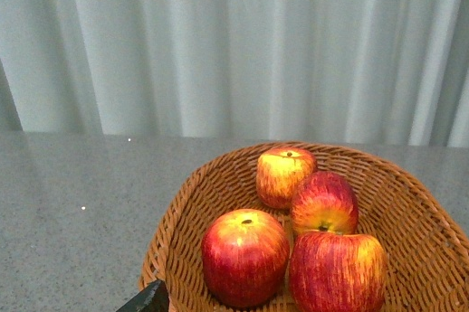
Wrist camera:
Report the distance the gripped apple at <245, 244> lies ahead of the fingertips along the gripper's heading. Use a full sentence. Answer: Along the tool axis, the gripped apple at <245, 244> sits beyond the tool tip by 13.3 centimeters.
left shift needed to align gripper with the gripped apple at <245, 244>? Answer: yes
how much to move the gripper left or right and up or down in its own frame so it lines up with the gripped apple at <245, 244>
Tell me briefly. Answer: It's 3.3 centimeters to the left and 8.0 centimeters down.
